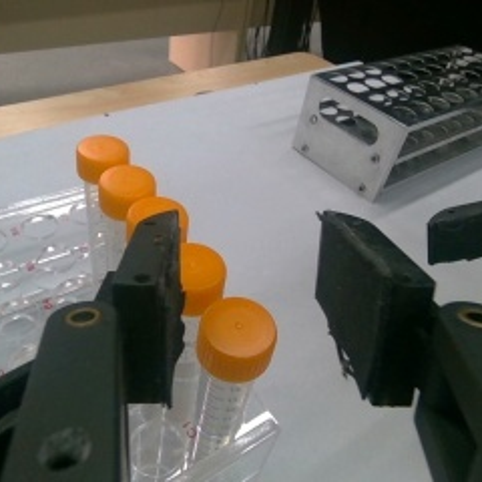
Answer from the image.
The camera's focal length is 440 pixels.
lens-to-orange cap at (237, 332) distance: 11.3 centimeters
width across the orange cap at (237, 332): 1.9 centimeters
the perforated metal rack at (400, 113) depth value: 33.7 centimeters
